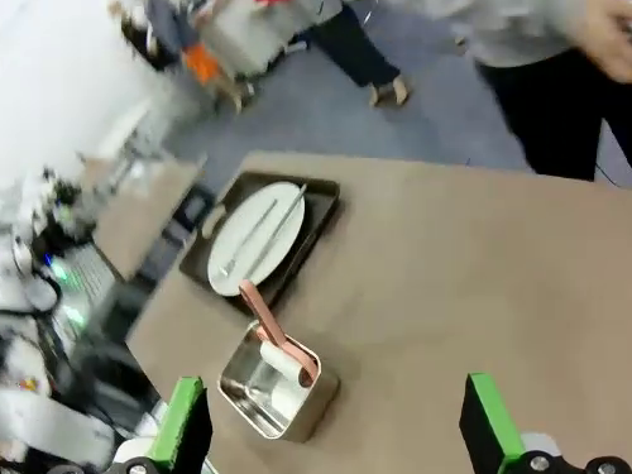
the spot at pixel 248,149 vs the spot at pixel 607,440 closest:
the spot at pixel 607,440
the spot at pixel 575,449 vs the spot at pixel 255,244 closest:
the spot at pixel 575,449
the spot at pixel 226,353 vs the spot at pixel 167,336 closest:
the spot at pixel 226,353
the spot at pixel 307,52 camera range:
366.7 cm
